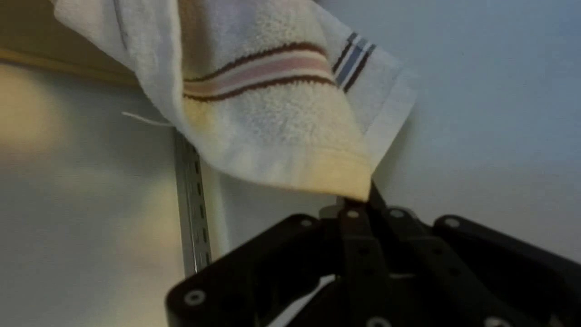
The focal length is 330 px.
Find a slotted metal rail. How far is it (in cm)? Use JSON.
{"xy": [193, 204], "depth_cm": 47.6}
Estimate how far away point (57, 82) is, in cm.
43.0
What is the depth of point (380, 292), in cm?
7.8
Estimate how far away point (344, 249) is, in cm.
9.8
